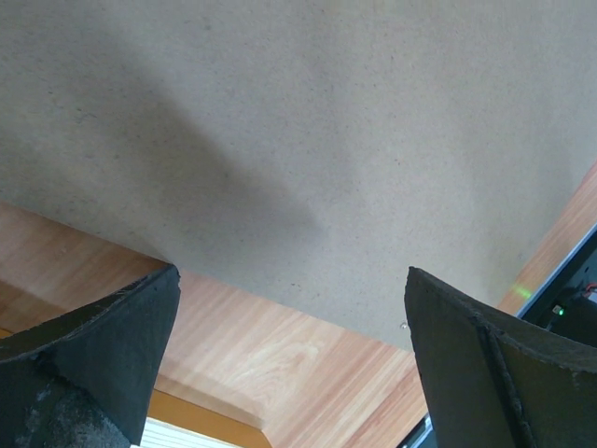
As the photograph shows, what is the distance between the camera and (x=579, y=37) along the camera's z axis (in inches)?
9.02

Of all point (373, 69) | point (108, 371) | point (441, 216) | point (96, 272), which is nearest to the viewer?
point (108, 371)

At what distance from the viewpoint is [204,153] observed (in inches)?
5.39

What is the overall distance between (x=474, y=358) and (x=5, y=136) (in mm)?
131

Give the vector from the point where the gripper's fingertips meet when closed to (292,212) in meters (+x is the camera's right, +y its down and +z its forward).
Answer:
(0.001, -0.024, 0.018)

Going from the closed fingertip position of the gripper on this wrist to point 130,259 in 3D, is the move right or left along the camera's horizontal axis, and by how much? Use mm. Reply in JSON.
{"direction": "left", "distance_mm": 54}

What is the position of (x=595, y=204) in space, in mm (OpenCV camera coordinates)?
(248, -16, 338)

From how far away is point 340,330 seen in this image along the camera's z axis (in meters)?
0.219

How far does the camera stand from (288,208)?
0.541 feet

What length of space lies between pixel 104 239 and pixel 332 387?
165 millimetres

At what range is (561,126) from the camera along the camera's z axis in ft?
0.843

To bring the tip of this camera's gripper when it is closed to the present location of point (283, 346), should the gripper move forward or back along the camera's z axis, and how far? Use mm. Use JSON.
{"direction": "forward", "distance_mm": 50}

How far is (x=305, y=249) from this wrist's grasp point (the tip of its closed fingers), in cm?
3.1

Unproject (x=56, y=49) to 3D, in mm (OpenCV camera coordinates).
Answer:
(-63, -46, 104)

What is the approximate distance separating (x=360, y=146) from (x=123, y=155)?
95 mm

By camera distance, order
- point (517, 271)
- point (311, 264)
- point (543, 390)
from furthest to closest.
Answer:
point (517, 271) → point (311, 264) → point (543, 390)

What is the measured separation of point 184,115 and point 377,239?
11.3 centimetres

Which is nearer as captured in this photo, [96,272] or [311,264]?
[96,272]

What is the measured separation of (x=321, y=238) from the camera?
0.595 feet

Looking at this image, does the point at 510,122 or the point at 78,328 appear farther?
the point at 510,122

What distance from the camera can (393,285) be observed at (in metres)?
0.224

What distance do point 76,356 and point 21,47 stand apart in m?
0.078

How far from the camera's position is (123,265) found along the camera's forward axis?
0.138m

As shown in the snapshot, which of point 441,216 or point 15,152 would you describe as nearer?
point 15,152

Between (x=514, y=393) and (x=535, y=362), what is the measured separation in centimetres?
1.0

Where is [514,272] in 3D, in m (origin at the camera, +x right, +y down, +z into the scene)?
(0.161, 0.036, 0.301)

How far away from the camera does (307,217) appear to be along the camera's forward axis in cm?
17.2
